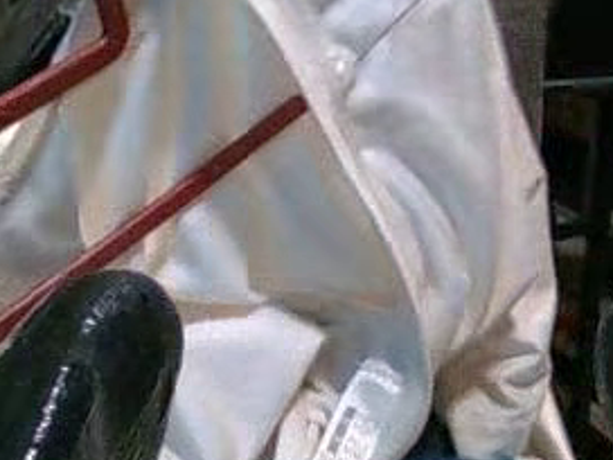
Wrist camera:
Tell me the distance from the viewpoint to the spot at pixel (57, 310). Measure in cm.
around 8.8 centimetres
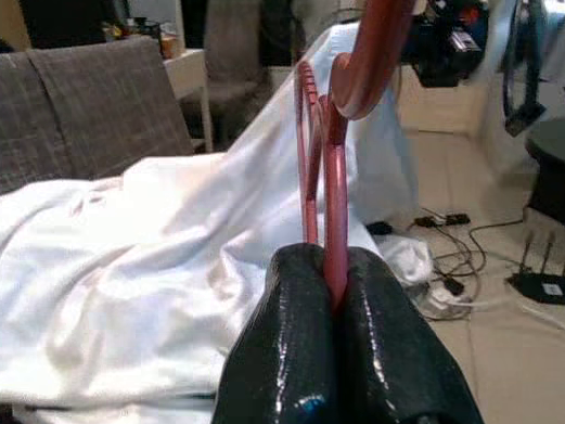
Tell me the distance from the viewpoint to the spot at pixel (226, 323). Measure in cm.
around 25.2 centimetres
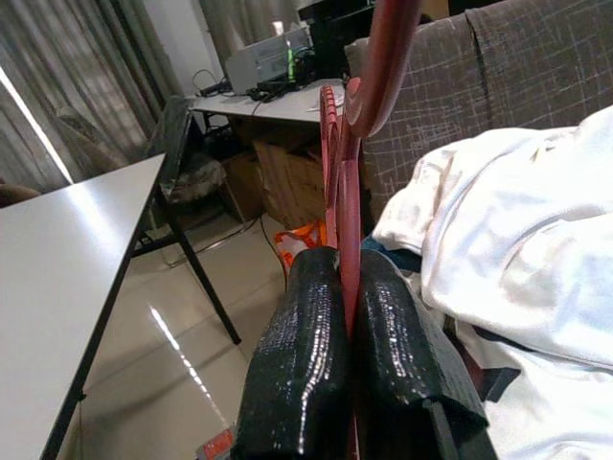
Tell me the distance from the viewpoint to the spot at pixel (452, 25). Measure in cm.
around 55.7 centimetres
